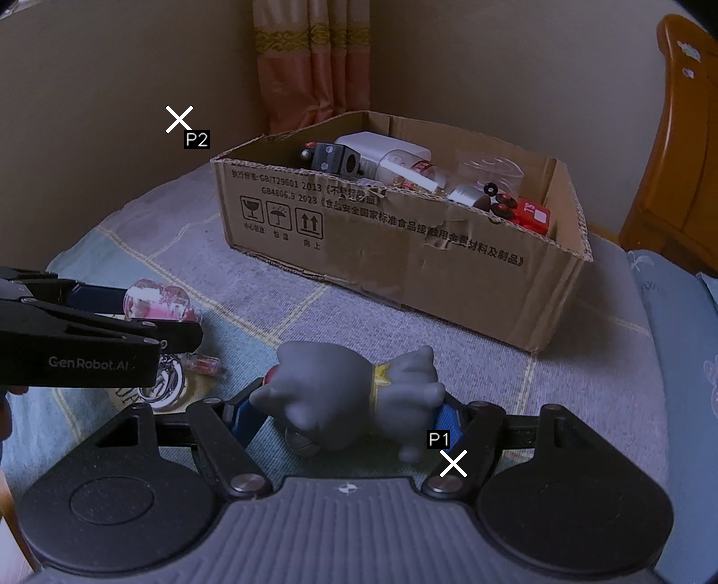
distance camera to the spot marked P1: 0.065 m.
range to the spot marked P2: 0.515 m.
